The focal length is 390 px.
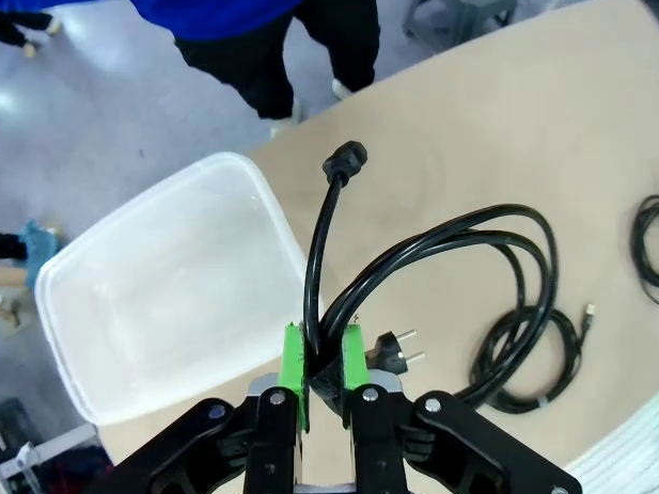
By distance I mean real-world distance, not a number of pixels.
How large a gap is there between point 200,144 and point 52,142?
0.887m

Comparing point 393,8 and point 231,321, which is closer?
point 231,321

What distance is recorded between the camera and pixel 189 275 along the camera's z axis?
1.559 ft

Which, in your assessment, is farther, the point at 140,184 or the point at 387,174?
the point at 140,184

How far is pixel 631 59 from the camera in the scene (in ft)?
1.441

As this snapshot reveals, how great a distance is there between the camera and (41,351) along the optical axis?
1.461 metres

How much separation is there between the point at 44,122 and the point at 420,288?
207.6 centimetres

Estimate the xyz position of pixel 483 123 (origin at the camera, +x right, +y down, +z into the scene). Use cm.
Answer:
(20.0, -16.1, 45.9)

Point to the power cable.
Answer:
(445, 238)

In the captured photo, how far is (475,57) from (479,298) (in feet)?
1.071

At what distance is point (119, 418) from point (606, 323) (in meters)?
0.624

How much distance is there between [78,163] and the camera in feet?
4.965

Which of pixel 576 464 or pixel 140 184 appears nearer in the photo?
pixel 576 464

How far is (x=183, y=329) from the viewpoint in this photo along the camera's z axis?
47.3 centimetres

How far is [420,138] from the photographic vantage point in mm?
467

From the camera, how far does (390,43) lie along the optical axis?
4.449 ft

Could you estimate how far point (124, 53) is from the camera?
5.027 feet

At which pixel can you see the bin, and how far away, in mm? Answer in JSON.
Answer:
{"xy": [145, 307], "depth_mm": 480}

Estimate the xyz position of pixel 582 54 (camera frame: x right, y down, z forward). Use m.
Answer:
(0.386, -0.294, 0.449)
